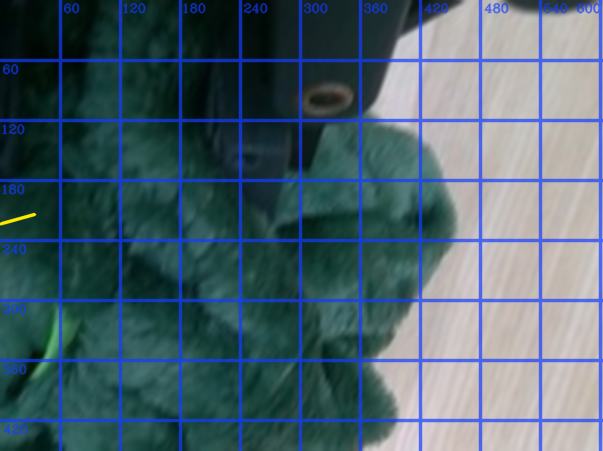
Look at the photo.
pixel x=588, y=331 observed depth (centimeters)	19.6
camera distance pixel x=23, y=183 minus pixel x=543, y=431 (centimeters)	-11.7
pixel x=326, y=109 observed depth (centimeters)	7.6
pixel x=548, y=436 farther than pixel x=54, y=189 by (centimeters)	11.8
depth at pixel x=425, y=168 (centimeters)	11.8
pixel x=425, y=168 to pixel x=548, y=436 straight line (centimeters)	11.4
